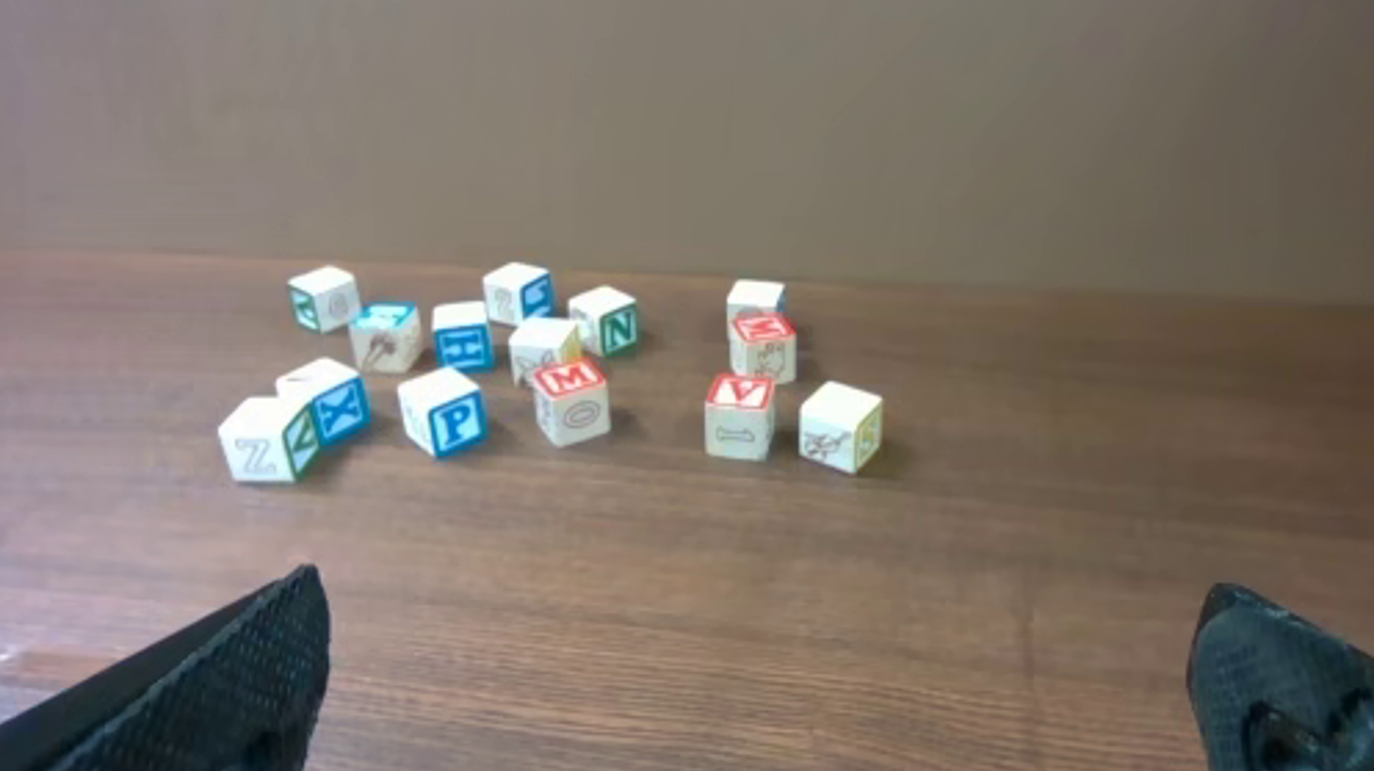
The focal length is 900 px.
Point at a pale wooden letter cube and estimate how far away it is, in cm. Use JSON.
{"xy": [742, 396], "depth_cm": 43.7}
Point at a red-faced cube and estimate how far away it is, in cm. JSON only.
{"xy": [764, 341], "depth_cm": 49.3}
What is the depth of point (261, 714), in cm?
8.3
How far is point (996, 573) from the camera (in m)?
0.369
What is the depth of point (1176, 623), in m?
0.344
